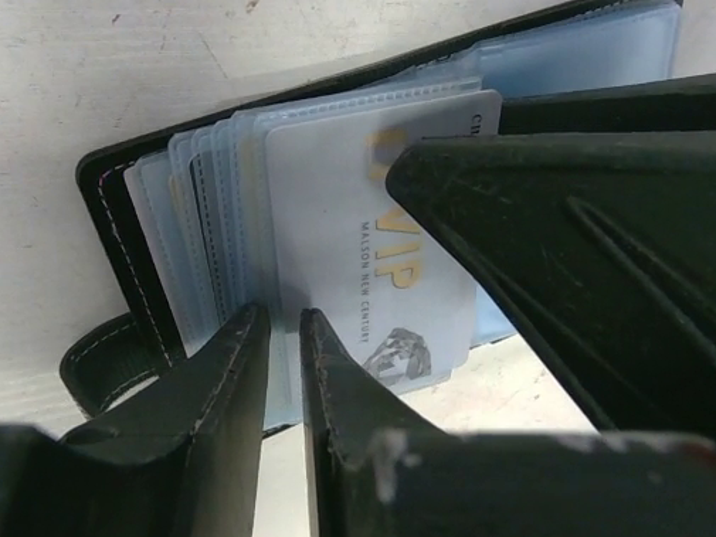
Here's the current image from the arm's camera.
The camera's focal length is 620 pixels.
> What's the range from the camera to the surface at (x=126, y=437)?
2.7 inches or so.
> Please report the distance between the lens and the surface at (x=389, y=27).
Around 5.3 inches.
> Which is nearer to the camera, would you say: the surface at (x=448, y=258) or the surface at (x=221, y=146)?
The closer one is the surface at (x=221, y=146).
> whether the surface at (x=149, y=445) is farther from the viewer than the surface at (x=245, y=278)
no
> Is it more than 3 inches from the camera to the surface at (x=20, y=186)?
yes
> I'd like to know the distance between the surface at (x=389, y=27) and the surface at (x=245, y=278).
Close to 2.6 inches.
